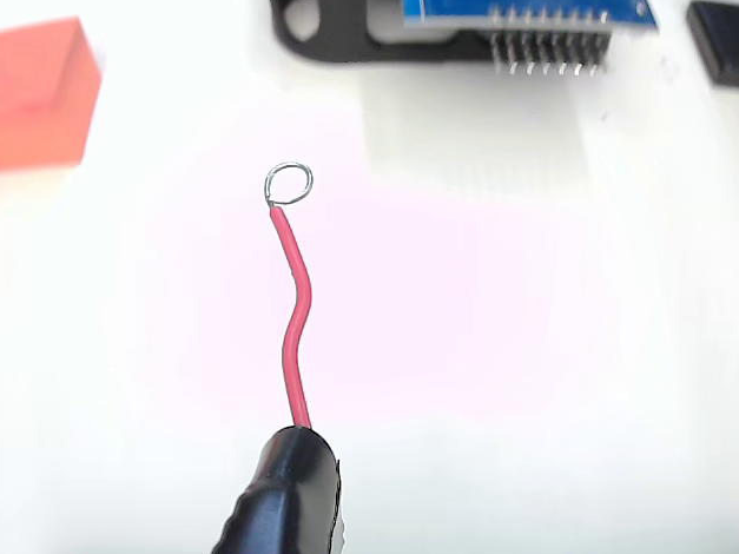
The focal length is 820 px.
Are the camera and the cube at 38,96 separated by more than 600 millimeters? nope
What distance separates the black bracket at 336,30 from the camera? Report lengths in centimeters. 33.0
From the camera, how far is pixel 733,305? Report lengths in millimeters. 284
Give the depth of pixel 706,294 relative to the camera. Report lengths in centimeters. 28.6
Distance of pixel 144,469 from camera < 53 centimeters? yep
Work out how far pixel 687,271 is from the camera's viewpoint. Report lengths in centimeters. 29.1
